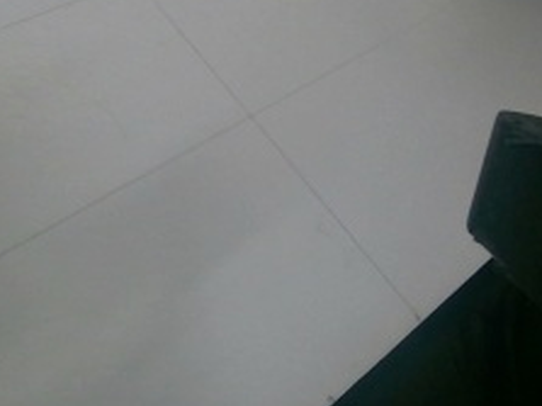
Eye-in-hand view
Compute the depth difference, the surface at (144, 54) minus the surface at (10, 241).
A) 10.3 cm
B) 2.8 cm
C) 5.3 cm
D) 19.7 cm
Answer:
C
Of the two, the surface at (110, 117) and the surface at (61, 341), which is closest to the camera?
A) the surface at (110, 117)
B) the surface at (61, 341)
Answer:
B
What's the depth of the surface at (147, 166) in this frame?
A) 43.7 cm
B) 20.9 cm
Answer:
B
Tell me how far it is between the surface at (198, 290) and the surface at (61, 341).
A) 5.2 cm
B) 7.4 cm
Answer:
A
What's the z-distance of the surface at (57, 178) from the camera?
A) 32.4 cm
B) 11.5 cm
C) 19.3 cm
D) 54.3 cm
Answer:
C
What's the 3D distance the surface at (57, 178) to the surface at (10, 241)?
A) 6.1 cm
B) 3.0 cm
Answer:
B
Is the surface at (198, 290) nearer than 8.7 cm to the camera or not?
A) Yes
B) No
Answer:
B
